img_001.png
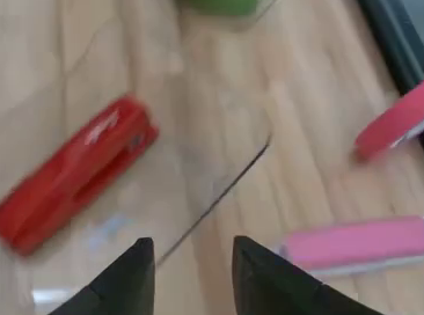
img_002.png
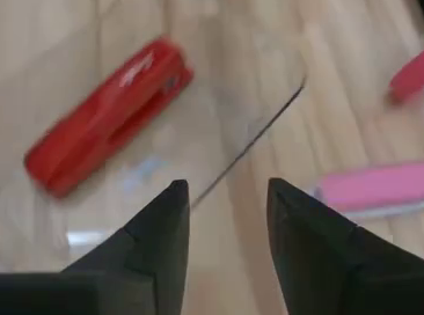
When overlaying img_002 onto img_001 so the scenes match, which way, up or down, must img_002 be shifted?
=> down
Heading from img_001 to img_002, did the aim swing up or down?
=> down
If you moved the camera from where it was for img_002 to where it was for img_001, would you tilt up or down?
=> up
